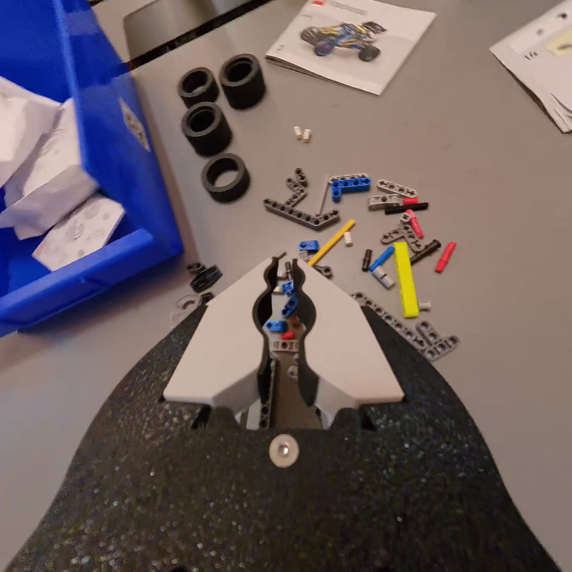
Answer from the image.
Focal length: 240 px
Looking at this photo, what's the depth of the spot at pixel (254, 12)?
28.2 cm
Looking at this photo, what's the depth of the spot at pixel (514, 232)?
16.9 cm
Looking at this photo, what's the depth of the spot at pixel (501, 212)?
17.4 cm
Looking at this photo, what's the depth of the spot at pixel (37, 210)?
22.7 cm
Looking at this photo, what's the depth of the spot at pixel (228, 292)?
10.4 cm
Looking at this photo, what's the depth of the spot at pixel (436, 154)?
19.5 cm
